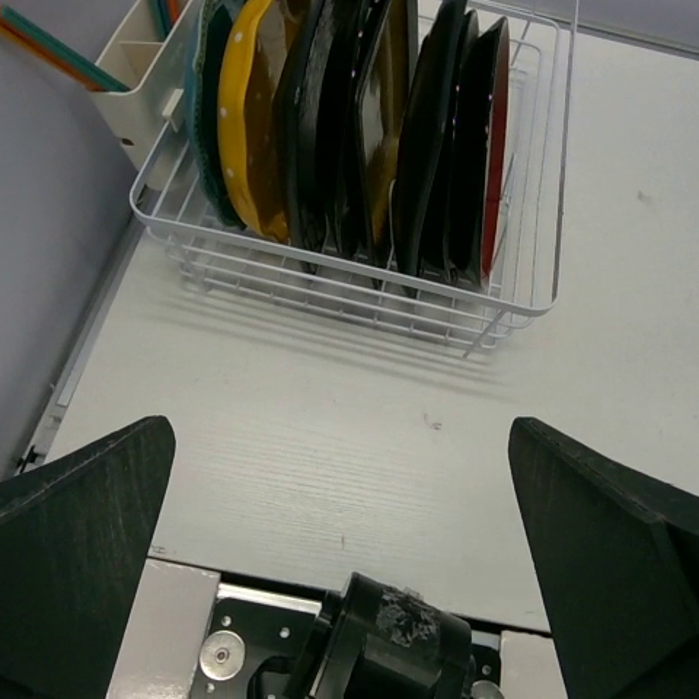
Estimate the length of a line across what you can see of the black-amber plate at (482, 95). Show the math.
Physical span ≈ 15.8 cm
Opposite edges: (470, 278), (487, 29)
Span in pixels = √((487 - 470)² + (278 - 29)²) = 250 px
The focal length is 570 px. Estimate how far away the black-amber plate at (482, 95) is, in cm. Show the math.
Distance = focal length × physical span / span in pixels = 570 × 15.8 / 250 = 36.0 cm
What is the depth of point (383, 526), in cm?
42.6
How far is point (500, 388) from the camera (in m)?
0.485
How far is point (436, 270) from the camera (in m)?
0.414
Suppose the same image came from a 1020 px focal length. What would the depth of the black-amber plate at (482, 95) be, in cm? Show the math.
Distance = focal length × physical span / span in pixels = 1020 × 15.8 / 250 = 64.5 cm
